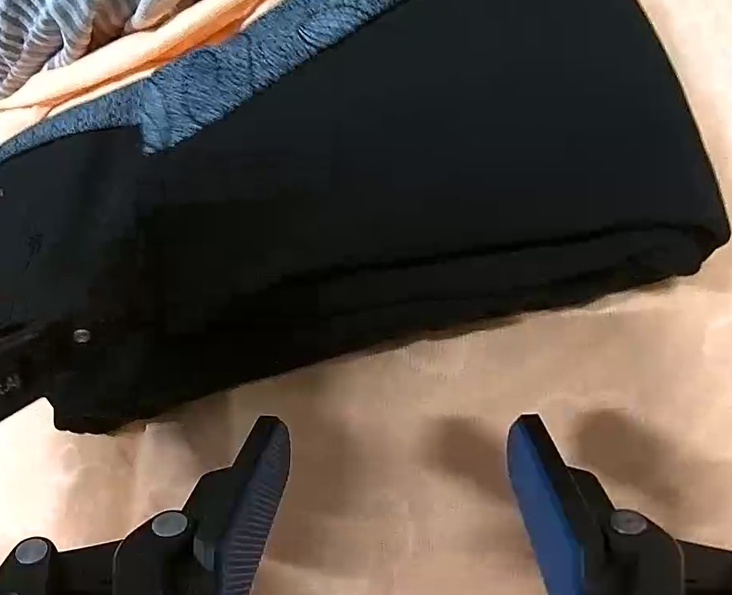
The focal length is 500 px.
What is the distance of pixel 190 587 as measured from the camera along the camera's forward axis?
69mm

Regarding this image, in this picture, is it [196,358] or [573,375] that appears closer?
[573,375]

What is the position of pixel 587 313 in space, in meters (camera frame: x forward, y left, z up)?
(0.144, -0.069, -0.005)

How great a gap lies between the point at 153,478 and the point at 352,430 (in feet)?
0.371

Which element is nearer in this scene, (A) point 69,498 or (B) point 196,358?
(B) point 196,358

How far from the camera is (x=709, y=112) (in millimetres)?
139

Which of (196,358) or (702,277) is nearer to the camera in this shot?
(702,277)

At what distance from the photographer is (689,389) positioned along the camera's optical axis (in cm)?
12.6

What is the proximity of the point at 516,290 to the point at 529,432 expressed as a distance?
0.046 metres

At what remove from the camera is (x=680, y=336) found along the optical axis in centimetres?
13.0

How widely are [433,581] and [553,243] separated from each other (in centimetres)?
11.5

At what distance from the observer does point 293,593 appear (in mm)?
164

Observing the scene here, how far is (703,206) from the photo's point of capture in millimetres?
111

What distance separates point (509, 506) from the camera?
0.141 metres

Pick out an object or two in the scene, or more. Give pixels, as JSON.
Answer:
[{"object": "pants", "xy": [409, 141]}]

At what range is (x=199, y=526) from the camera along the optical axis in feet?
0.265

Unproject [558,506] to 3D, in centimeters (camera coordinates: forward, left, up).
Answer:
(8.4, -3.6, -4.0)

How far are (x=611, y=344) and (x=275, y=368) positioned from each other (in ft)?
0.382
